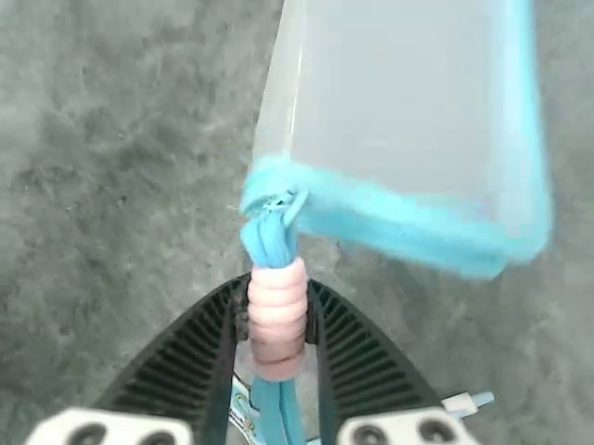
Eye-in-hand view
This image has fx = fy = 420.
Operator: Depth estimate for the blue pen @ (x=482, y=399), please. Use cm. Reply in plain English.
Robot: From the lens, the blue pen @ (x=482, y=399) is about 22.3 cm away.
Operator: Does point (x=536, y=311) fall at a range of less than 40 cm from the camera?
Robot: yes
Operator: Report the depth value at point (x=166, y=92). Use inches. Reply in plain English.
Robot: Looking through the camera, point (x=166, y=92) is about 8.6 in away.
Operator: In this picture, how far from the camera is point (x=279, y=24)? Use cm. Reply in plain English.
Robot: Point (x=279, y=24) sits 22.6 cm from the camera.
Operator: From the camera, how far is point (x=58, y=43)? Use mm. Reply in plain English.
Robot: Point (x=58, y=43) is at a depth of 214 mm.
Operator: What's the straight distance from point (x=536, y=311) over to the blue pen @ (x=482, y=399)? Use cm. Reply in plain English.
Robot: The vector from point (x=536, y=311) to the blue pen @ (x=482, y=399) has a length of 5.7 cm.
